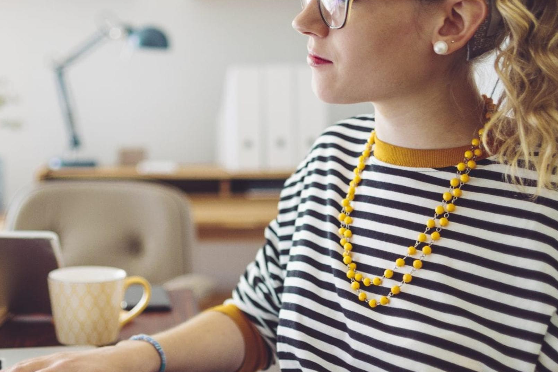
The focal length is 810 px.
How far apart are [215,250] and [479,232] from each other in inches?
93.2

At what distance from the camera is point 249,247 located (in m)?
3.23

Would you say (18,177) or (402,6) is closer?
(402,6)

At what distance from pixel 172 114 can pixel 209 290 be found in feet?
4.53

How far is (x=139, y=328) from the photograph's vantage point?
128 centimetres

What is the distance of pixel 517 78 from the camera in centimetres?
93

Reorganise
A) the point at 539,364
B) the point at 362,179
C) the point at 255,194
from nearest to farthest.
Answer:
the point at 539,364, the point at 362,179, the point at 255,194

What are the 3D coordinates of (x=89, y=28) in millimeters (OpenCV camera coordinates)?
(-775, -646, 3246)

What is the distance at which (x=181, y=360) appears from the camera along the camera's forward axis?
1.00 m

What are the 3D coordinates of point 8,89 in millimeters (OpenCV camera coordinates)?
(-1107, -397, 3209)

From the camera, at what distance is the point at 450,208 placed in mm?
956

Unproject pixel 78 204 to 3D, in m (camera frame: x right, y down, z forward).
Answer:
(-0.52, 0.05, 2.06)

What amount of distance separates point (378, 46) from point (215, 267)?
2.33 meters

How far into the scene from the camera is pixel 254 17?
11.0 feet

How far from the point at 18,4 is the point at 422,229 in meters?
2.65

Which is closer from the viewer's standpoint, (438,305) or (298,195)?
(438,305)

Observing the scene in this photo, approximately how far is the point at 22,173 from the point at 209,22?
100 centimetres

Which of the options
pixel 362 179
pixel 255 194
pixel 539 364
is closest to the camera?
pixel 539 364

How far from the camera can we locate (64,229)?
80.4 inches

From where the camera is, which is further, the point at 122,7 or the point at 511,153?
the point at 122,7

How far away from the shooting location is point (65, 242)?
2.04 m

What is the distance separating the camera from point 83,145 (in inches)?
129

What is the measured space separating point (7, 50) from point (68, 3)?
1.04 ft
